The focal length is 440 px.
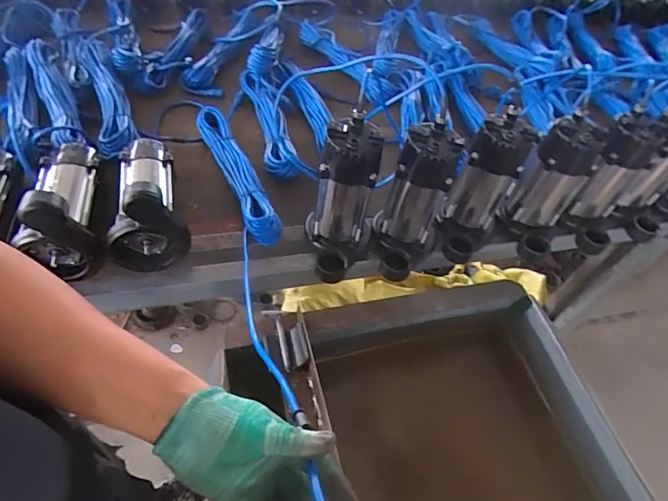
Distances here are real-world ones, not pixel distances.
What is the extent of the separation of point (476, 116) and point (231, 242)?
684 mm

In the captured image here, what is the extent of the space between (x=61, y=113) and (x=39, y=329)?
0.66m

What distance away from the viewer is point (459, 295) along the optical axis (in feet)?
2.47

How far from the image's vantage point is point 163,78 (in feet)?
3.35

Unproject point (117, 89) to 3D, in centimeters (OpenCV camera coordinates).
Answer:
(-45.0, -33.5, 91.8)

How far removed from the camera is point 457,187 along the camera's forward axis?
77.9 cm

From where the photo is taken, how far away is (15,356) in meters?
0.35

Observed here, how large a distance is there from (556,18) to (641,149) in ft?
2.43

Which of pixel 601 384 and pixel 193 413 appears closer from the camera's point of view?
pixel 193 413

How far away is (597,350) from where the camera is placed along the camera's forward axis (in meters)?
1.57

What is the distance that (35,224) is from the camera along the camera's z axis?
2.024 feet

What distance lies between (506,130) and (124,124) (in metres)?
0.71

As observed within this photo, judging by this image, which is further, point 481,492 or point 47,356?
point 481,492

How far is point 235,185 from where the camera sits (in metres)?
0.84

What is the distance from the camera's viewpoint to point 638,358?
1.55 m

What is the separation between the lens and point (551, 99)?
43.04 inches

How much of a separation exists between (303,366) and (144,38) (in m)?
1.07

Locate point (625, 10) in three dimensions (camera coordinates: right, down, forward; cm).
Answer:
(96.8, -79.7, 146.9)

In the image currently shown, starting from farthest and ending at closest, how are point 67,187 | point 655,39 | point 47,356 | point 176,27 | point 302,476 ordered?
point 655,39 > point 176,27 > point 67,187 > point 302,476 > point 47,356

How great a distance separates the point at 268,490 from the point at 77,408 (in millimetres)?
177

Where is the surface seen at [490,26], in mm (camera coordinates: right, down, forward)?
(435, -623, 1229)

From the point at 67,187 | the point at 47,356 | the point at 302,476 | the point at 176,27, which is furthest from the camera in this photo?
the point at 176,27

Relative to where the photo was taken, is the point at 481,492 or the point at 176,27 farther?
the point at 176,27
